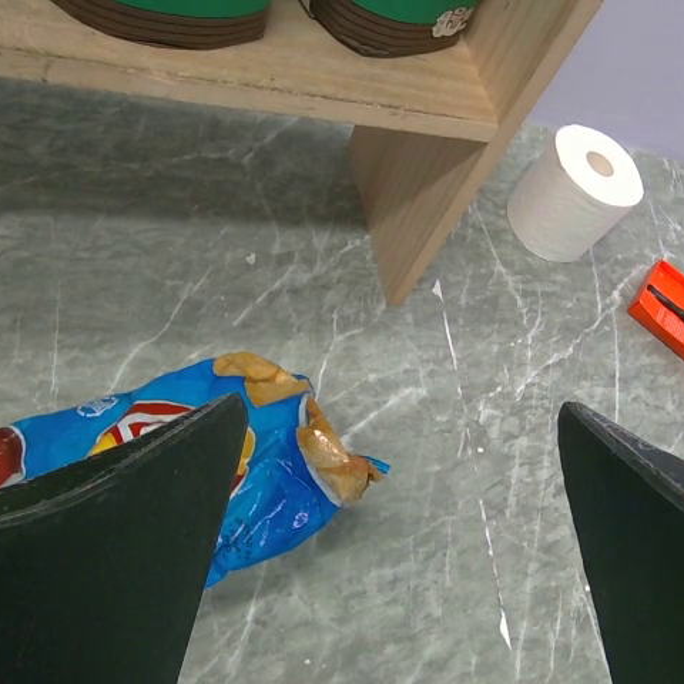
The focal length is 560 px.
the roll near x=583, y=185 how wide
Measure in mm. 104 mm.
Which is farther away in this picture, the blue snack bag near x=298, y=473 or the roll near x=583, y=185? The roll.
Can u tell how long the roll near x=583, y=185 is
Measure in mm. 145 mm.
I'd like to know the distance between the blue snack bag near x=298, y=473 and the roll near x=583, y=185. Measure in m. 0.399 m.
